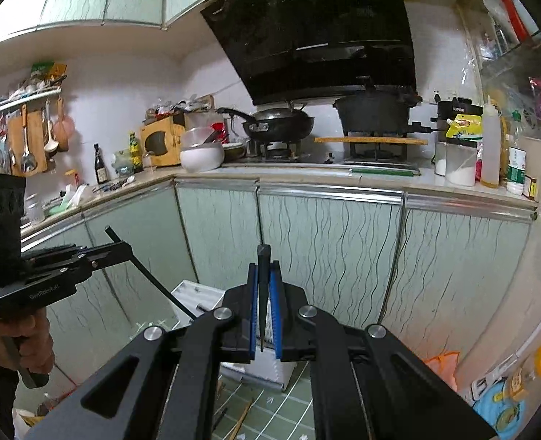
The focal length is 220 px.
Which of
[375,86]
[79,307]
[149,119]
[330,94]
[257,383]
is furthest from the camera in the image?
[149,119]

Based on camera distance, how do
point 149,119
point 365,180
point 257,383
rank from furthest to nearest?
point 149,119, point 365,180, point 257,383

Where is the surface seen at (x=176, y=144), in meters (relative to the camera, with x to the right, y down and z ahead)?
(-0.511, -0.412, 1.102)

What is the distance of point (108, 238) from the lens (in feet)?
2.260

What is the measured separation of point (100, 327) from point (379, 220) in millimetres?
1093

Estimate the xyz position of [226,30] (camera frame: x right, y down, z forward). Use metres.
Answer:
(-0.201, -0.910, 0.768)

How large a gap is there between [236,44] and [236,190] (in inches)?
29.98

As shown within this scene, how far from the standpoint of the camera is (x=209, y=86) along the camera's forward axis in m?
1.323

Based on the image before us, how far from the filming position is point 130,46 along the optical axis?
92.0 cm

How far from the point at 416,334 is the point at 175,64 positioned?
2.152m

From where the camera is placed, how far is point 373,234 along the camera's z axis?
0.564 m

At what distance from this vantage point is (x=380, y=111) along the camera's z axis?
614mm

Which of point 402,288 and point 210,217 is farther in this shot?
point 210,217

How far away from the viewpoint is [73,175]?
32.55 inches

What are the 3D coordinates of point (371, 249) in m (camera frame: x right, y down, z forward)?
(0.283, 0.082, 0.581)

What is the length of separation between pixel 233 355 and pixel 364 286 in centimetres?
66.1

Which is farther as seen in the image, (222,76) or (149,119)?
(222,76)

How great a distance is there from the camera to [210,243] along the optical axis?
0.949 metres

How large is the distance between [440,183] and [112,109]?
64.74 inches

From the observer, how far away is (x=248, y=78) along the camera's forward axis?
102.2 centimetres

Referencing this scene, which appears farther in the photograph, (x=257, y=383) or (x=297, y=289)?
(x=257, y=383)

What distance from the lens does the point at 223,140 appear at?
1275 mm

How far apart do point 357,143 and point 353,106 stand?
0.519ft
